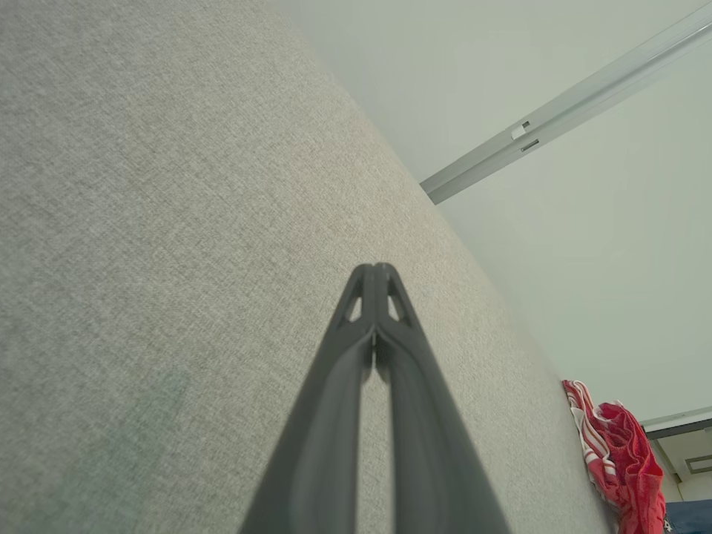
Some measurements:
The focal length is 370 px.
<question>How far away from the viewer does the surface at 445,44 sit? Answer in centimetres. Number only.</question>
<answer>58.1</answer>
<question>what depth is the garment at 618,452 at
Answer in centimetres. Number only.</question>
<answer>43.7</answer>
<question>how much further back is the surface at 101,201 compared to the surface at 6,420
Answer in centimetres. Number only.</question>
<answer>3.7</answer>
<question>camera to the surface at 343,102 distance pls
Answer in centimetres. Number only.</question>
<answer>34.5</answer>
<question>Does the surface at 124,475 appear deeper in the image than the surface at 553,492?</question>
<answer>No.</answer>
